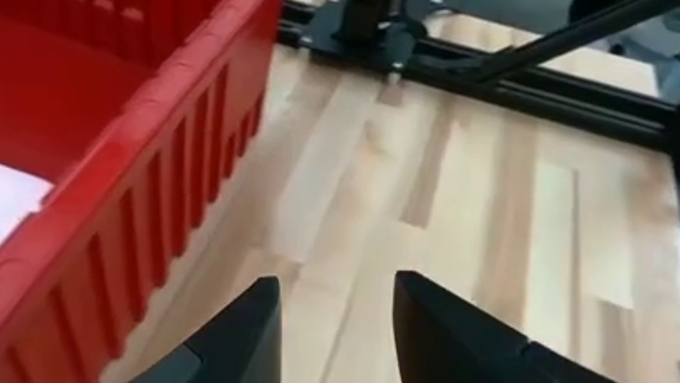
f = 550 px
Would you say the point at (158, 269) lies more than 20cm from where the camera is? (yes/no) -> Yes.
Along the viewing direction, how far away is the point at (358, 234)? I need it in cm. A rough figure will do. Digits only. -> 47
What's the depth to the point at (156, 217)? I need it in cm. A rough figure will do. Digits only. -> 33
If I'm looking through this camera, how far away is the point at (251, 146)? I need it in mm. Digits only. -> 523
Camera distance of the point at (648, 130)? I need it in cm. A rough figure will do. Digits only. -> 62
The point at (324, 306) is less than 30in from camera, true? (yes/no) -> Yes.
